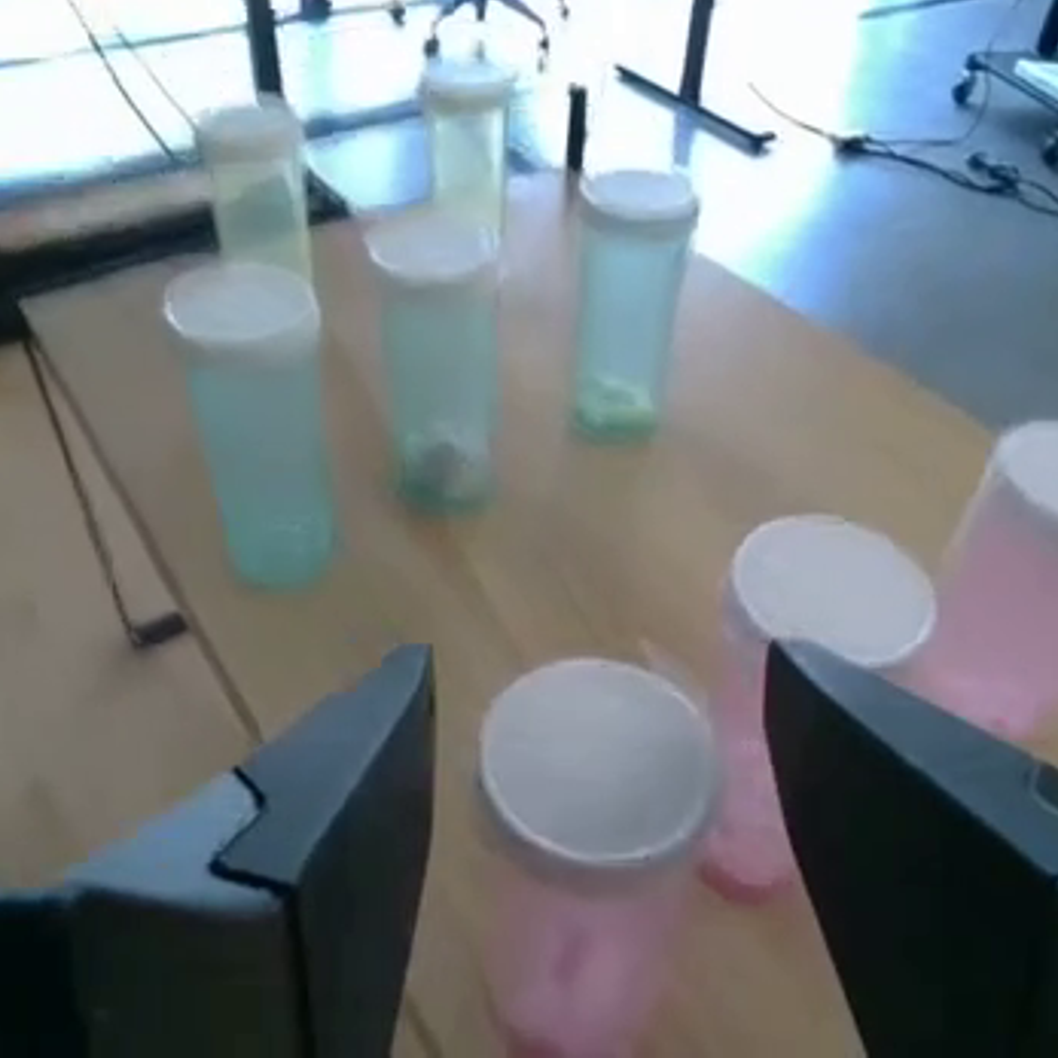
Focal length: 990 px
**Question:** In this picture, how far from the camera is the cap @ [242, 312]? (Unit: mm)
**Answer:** 171

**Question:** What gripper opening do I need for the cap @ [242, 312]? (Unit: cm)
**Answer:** 2.6

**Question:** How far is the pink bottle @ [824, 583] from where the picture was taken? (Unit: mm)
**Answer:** 135

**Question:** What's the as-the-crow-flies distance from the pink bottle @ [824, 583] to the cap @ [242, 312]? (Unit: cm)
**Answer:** 10.7

